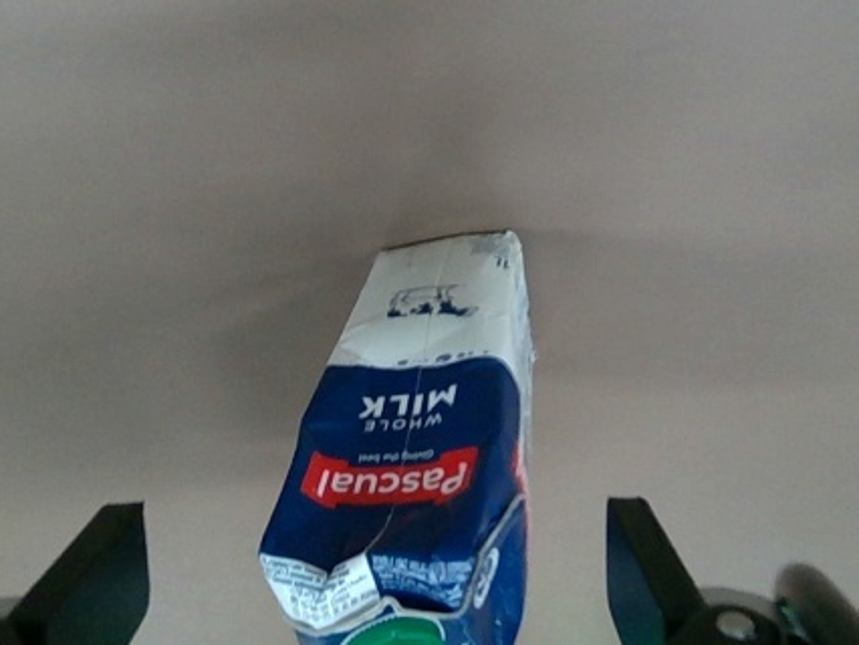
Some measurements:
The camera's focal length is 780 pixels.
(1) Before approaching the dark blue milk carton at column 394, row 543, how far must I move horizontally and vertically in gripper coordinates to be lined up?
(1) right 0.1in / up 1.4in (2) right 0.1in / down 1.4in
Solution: 2
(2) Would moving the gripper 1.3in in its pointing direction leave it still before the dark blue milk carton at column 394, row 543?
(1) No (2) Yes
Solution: 2
